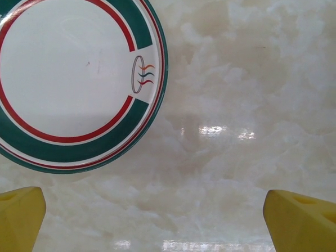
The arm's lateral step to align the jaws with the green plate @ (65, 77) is 9 centimeters to the left.
